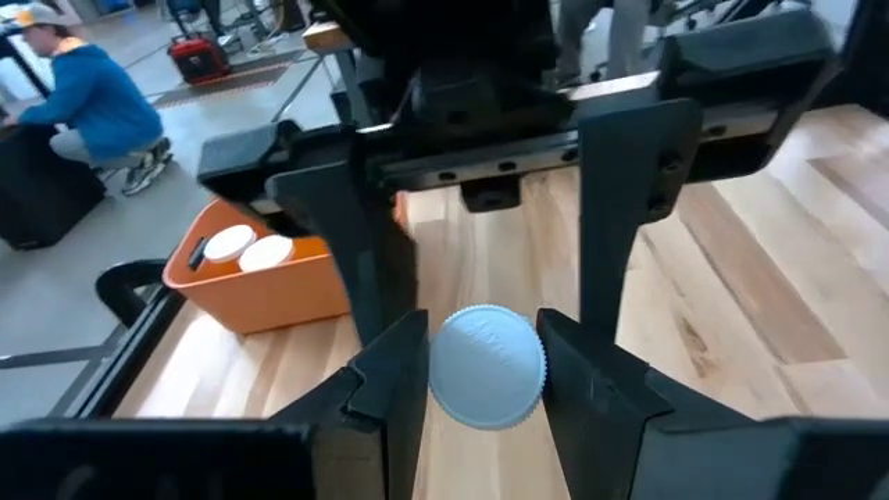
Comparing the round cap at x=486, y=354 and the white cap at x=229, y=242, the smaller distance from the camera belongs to the round cap.
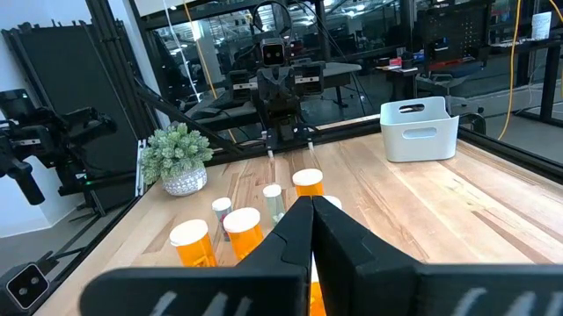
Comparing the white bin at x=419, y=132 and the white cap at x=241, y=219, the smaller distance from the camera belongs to the white cap.
